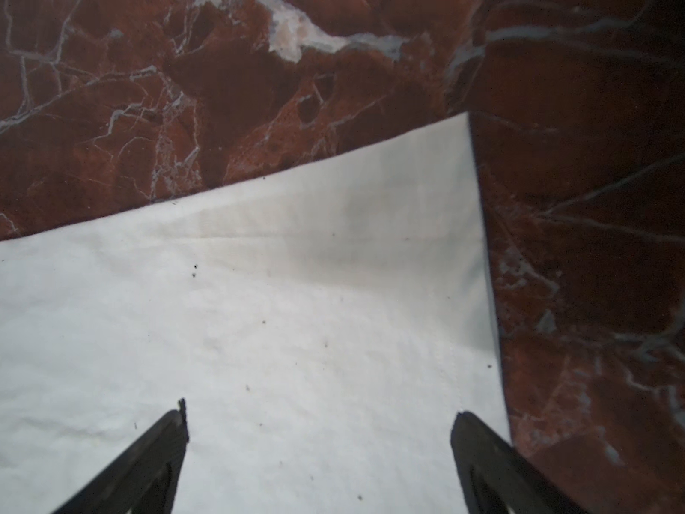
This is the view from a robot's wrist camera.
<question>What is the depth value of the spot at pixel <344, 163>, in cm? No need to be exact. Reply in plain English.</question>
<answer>About 13 cm from the camera.</answer>
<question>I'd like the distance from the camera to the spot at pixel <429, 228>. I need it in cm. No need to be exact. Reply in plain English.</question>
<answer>It's 13 cm away.</answer>
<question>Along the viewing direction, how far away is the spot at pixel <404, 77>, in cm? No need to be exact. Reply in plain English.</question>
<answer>13 cm or so.</answer>
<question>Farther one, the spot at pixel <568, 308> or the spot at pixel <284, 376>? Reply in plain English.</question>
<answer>It would be the spot at pixel <284, 376>.</answer>
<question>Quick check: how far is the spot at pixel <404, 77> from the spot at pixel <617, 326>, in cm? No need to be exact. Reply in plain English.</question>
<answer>Roughly 12 cm.</answer>
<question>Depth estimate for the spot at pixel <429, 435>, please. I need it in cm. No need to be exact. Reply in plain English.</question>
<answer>I'd estimate 13 cm.</answer>
